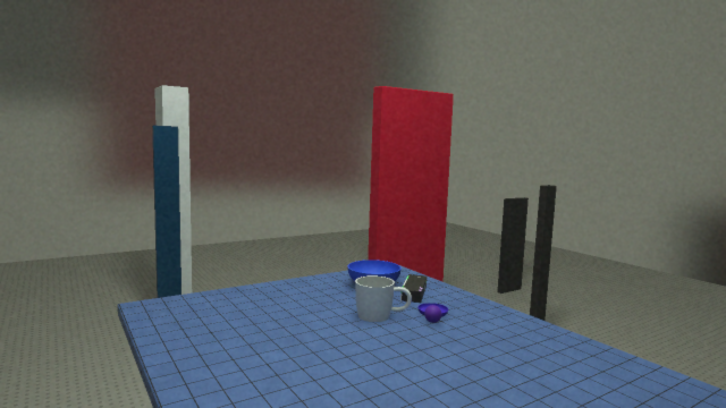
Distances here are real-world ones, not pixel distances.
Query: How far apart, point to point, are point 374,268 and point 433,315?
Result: 374 mm
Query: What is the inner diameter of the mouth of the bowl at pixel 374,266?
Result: 147 mm
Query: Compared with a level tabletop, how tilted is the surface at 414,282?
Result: 0 degrees
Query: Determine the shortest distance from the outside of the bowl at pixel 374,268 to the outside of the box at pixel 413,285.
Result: 21 mm
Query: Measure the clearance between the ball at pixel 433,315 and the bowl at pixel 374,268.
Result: 201 mm
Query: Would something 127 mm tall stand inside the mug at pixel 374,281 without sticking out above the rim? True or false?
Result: false
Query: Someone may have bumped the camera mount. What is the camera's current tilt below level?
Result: 8 degrees
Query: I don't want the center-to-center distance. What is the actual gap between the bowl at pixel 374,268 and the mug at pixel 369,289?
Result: 116 mm
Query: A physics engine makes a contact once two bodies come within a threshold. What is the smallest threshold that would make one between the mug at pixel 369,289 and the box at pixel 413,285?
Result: 91 mm
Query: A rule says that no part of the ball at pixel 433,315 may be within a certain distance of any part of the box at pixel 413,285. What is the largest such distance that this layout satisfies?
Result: 109 mm
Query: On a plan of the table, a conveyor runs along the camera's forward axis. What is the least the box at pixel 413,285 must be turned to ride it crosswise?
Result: 77 degrees
